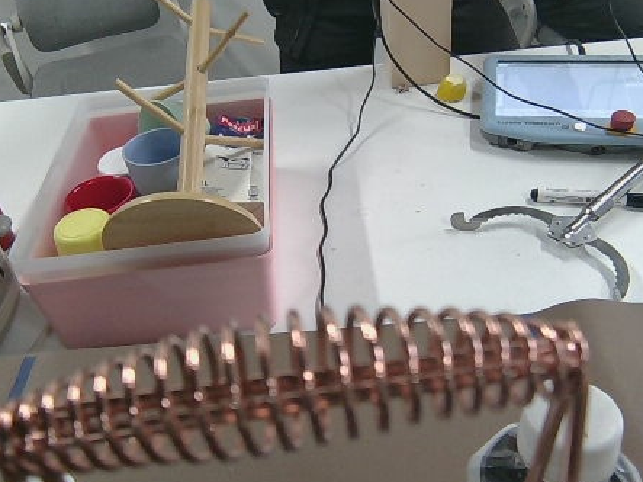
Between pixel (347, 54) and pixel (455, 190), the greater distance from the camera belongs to pixel (347, 54).
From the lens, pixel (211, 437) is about 13.7 cm away.
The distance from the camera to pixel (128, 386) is 12.4 cm.
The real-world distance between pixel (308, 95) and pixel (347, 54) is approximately 28.4 cm.
